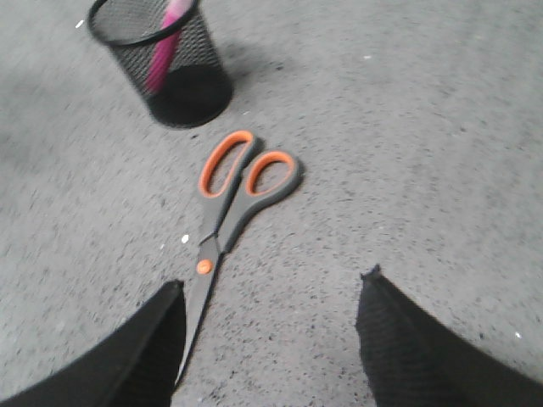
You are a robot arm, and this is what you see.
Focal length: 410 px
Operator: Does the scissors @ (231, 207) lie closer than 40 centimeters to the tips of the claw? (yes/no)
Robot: yes
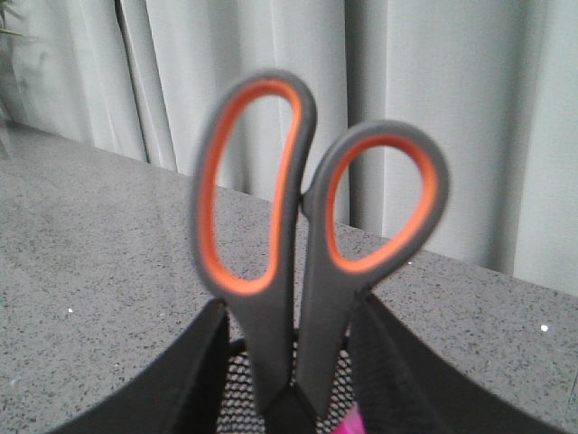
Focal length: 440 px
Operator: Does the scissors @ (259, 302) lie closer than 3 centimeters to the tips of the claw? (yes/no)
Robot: yes
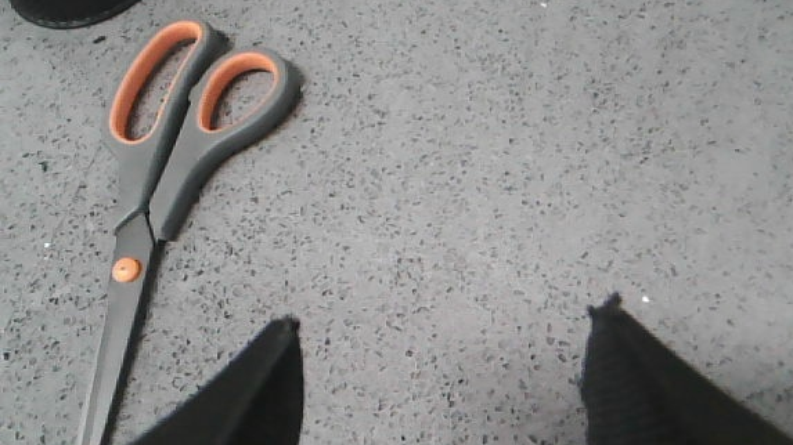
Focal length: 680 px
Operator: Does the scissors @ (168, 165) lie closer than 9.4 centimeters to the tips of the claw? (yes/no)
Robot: no
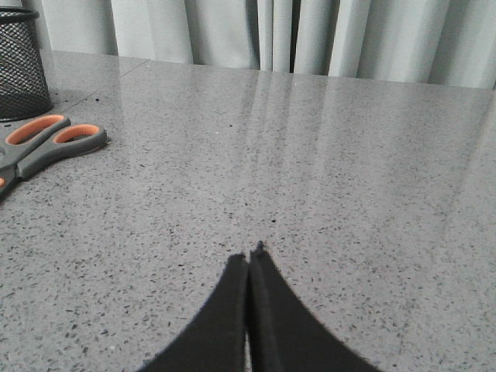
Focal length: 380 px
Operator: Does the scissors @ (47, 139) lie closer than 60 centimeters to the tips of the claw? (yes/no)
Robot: yes
